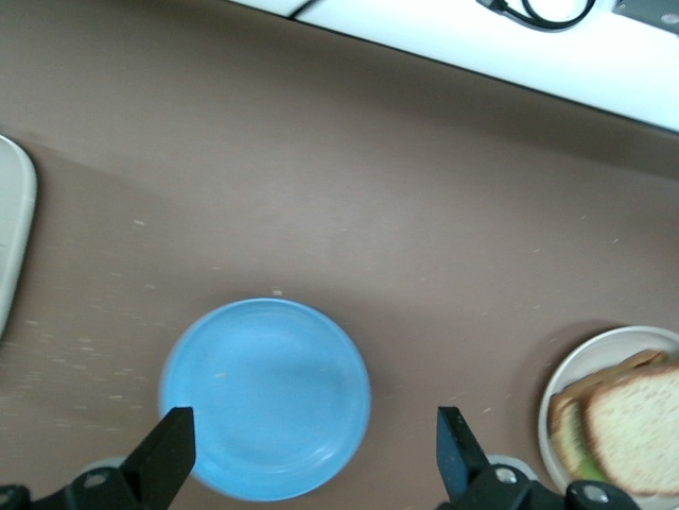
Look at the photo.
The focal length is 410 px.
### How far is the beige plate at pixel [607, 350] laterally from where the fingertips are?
29.0cm right

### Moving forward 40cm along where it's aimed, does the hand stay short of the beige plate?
nope

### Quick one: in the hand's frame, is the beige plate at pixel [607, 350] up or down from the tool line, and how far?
5.7cm down

